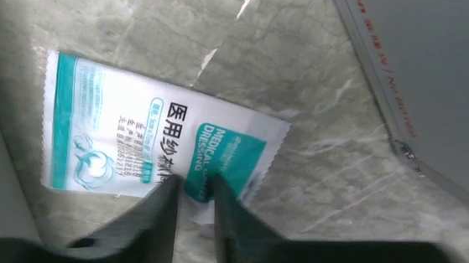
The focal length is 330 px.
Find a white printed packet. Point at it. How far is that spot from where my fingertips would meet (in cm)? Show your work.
Where the fingertips would meet: at (195, 182), depth ≈ 14.9 cm
White printed packet: at (122, 130), depth ≈ 14.1 cm
Forward = object depth - fingertip depth = 14.1 - 14.9 = -0.8 cm
Right of the fingertips ≈ -3.1 cm
Down from the fingertips ≈ -2.3 cm
Total distance = √(forward² + right² + down²) = √((-0.8)² + (-3.1)² + (-2.3)²) = 3.9 cm
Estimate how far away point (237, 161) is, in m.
0.146
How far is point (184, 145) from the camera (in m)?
0.143
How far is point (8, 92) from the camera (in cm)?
13.5
